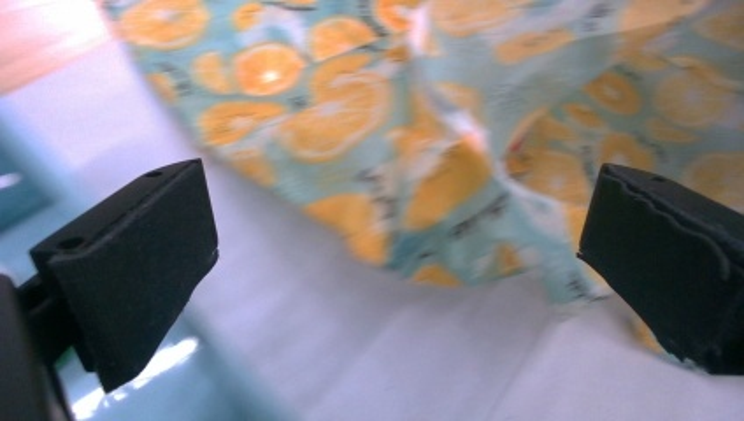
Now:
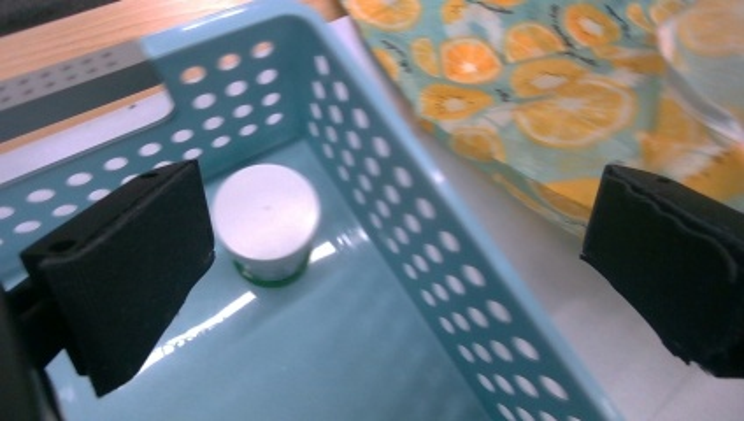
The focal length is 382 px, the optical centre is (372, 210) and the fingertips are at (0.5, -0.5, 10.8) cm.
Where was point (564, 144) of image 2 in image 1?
[322, 157]
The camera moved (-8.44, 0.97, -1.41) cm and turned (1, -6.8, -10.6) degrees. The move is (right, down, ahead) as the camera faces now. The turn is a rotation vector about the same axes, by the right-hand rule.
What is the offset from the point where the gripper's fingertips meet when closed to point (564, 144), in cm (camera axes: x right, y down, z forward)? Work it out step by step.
Same point in image 1: (322, 157)
Lens distortion: small
With the camera's turn undone = (322, 157) rotated by (-1, 6.8, 10.6) degrees = (377, 160)
Parallax in x = 377 - 564 = -187 px
Pixels from centre = 377 - 372 = 5 px
Depth = (focal length * move right - pixels from centre * move ahead) / parallax = (382 * (-8.44) - 5 * (-1.41)) / (-187) = (-3224.08 - (-7.05)) / (-187) = -3217.03 / (-187) = 17.2 cm
Right of the camera = (x - centre x) * depth / focal length = (564 - 372) * 17.2 / 382 = 8.6 cm
Down from the camera = (y - centre y) * depth / focal length = (144 - 210) * 17.2 / 382 = -3.0 cm
From the fingertips = (right, down, depth) - fingertips = (8.6, -3.0, 17.2) - (0.5, -0.5, 10.8) = (8.1, -2.5, 6.4) cm
Would closing now pinch that exact spot? no
